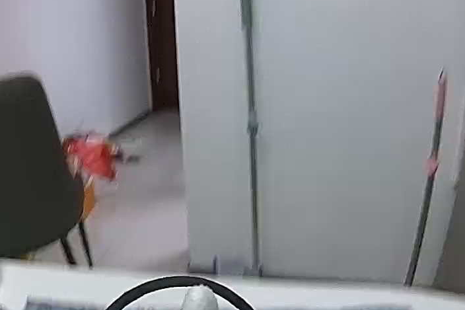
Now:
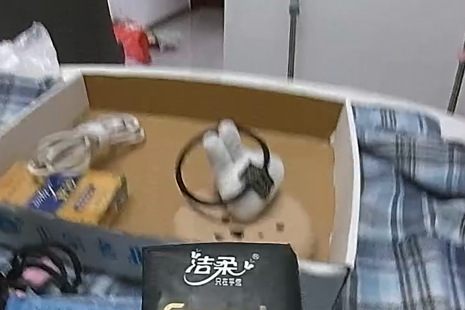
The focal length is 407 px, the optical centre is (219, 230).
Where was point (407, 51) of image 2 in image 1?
[372, 157]
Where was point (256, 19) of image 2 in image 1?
[215, 140]
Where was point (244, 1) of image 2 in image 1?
[201, 122]
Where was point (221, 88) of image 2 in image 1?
out of view
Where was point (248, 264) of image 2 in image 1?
out of view
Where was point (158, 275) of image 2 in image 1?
out of view
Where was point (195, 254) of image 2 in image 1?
out of view
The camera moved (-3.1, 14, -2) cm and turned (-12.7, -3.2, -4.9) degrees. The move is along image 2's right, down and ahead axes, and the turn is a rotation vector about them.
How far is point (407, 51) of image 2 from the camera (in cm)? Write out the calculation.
Same point in image 1: (372, 157)
Lens distortion: too large to triangulate
Depth by eye ≈ 115.1 cm
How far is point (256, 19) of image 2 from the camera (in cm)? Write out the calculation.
Same point in image 1: (215, 140)
Lens distortion: too large to triangulate
Depth by eye ≈ 126.5 cm
